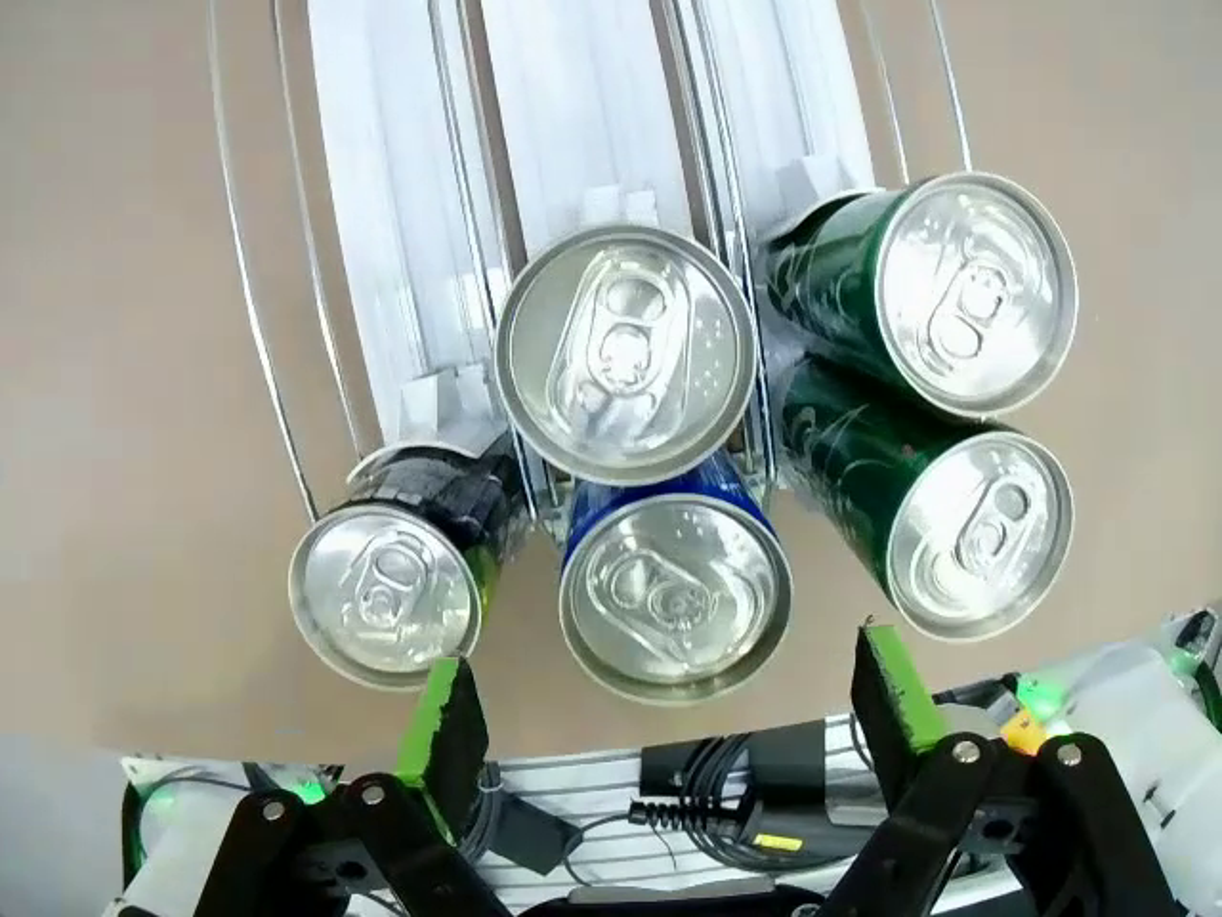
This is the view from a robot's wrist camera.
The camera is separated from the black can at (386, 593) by 16.3 centimetres.
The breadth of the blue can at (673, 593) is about 5.1 centimetres.
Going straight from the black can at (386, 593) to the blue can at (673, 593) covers 7.1 centimetres.
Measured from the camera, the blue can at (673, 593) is 14.7 centimetres away.
